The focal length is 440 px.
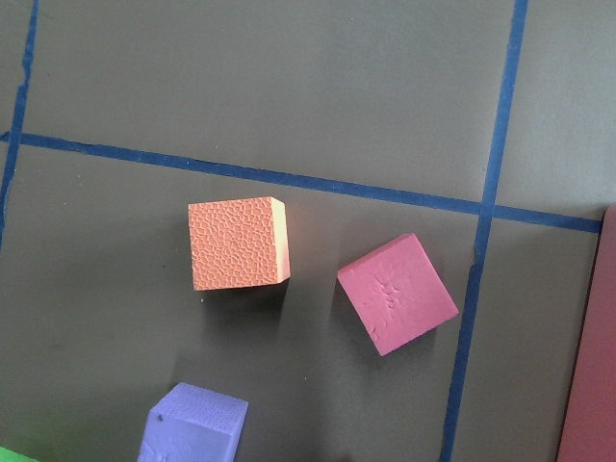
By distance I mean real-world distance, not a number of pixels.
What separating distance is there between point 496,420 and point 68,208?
0.389m

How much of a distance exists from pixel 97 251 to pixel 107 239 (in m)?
0.013

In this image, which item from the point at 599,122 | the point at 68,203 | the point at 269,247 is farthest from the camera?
the point at 68,203

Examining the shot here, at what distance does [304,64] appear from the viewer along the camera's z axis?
1.191 ft

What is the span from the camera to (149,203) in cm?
37.2

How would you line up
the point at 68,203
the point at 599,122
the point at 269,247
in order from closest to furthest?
the point at 269,247, the point at 599,122, the point at 68,203

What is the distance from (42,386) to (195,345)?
0.456 ft

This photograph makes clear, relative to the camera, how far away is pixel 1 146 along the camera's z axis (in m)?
0.384

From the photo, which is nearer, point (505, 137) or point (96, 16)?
point (505, 137)

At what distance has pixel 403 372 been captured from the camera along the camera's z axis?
35.3 centimetres

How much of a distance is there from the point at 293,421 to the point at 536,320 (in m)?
0.208

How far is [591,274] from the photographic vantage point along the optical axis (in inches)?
13.53

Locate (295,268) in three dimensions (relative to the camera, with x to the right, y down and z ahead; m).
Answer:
(-0.011, 0.031, 0.361)

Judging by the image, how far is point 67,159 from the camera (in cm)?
37.9

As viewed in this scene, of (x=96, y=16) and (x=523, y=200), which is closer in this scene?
(x=523, y=200)

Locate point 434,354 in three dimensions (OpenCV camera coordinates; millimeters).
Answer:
(99, 99, 351)

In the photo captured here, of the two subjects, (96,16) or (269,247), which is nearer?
(269,247)

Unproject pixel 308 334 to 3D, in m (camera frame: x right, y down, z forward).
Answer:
(-0.001, 0.085, 0.359)

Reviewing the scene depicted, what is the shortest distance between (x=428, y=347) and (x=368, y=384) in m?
0.056

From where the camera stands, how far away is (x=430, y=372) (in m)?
0.351

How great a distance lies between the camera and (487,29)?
352mm

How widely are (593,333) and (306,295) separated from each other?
216 mm

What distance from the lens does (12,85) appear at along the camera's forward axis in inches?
15.11
